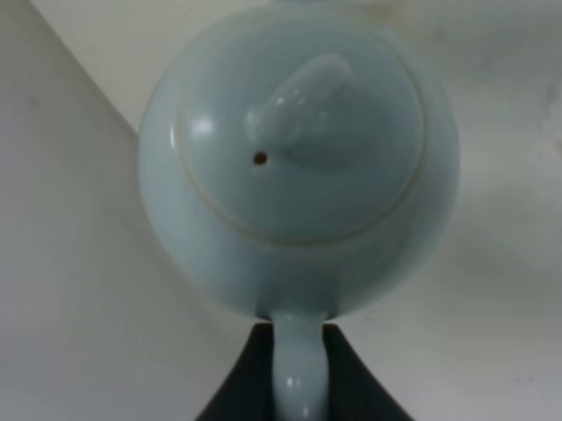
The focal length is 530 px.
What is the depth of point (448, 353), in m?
0.260
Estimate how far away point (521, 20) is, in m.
0.174
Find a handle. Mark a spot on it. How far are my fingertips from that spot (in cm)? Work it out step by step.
Where the fingertips would meet: at (300, 343), depth ~ 12.4 cm
Handle: at (311, 403), depth ~ 9.0 cm
Forward = object depth - fingertip depth = 9.0 - 12.4 = -3.4 cm
Right of the fingertips ~ 0.1 cm
Down from the fingertips ~ 0.2 cm
Distance = sqrt(forward**2 + right**2 + down**2) = sqrt((-3.4)**2 + 0.1**2 + 0.2**2) = 3.4 cm
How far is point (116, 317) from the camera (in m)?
0.333
